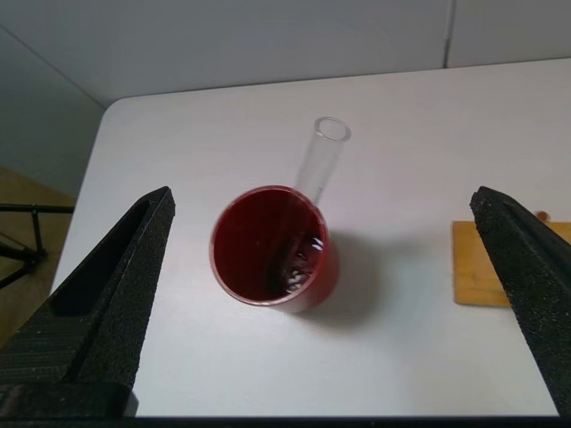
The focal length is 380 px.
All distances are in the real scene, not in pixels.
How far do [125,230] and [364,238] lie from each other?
0.261 m

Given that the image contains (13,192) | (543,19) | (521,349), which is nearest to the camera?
(521,349)

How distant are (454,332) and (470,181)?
0.127 meters

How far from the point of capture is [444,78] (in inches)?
14.24

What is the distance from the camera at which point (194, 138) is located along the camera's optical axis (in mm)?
424

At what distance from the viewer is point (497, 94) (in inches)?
13.46

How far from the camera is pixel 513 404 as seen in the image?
264 mm

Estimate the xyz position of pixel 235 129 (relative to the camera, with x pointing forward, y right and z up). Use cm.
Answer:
(41.2, -5.3, 9.0)

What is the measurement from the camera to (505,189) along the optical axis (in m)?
0.312

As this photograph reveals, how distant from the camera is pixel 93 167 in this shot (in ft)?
1.489

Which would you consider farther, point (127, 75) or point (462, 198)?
point (127, 75)

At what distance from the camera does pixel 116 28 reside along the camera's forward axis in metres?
0.358

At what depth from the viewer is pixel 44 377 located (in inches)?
2.51

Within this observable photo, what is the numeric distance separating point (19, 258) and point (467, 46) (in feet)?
5.106

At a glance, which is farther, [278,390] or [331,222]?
[331,222]

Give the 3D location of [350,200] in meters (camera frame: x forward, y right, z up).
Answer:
(0.349, 0.059, 0.013)

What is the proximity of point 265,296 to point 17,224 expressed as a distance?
5.332 feet

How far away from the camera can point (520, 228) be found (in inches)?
3.82

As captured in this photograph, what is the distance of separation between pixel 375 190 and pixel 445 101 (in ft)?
0.357

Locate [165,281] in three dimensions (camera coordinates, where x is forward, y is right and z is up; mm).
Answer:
(375, -117, -66)

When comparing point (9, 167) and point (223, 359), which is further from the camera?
point (9, 167)

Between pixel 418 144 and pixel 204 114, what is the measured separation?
0.234 m

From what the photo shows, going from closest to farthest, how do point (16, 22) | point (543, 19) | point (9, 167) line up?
point (543, 19), point (16, 22), point (9, 167)
